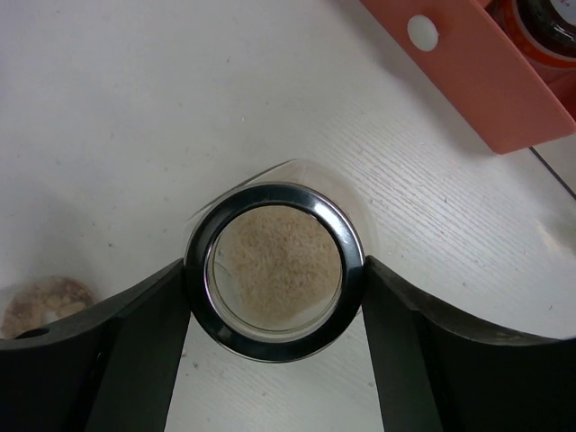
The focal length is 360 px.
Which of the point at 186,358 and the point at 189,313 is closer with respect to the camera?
the point at 189,313

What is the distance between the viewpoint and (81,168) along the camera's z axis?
0.774 ft

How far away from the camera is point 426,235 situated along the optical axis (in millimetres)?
237

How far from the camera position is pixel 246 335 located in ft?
0.425

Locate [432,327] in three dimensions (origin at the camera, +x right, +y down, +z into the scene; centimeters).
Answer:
(3.1, 2.3, 7.6)

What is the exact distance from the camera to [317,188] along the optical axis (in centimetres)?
23.7

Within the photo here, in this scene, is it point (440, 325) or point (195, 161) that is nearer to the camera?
point (440, 325)

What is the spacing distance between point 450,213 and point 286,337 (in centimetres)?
16.0

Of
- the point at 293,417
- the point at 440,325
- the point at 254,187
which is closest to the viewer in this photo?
the point at 440,325

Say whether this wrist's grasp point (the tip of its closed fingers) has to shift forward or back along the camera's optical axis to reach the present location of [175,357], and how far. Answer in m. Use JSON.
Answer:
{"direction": "back", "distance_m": 0.026}

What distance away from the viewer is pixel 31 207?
0.235 metres

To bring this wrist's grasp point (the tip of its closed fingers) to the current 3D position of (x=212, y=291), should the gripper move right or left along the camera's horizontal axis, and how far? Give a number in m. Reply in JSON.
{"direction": "left", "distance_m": 0.023}

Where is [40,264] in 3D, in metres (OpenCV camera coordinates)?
(-0.166, 0.030, 0.234)

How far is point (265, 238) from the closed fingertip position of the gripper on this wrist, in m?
0.062

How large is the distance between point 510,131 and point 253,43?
17.2cm

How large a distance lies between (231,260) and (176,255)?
4.7 cm

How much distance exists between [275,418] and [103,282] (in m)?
0.145

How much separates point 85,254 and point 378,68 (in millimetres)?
232

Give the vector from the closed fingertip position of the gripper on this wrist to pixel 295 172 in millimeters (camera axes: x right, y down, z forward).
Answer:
(9, -50, 88)

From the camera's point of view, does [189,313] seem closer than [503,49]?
Yes

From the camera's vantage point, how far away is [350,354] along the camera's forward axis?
0.768ft

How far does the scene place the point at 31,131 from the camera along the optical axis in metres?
0.236

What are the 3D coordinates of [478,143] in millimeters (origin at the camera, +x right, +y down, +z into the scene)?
(127, -51, 238)

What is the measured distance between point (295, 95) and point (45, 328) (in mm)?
201

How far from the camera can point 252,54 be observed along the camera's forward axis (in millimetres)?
238

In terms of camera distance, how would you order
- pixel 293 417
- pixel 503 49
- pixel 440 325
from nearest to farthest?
pixel 440 325
pixel 503 49
pixel 293 417

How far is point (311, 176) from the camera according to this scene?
0.237m
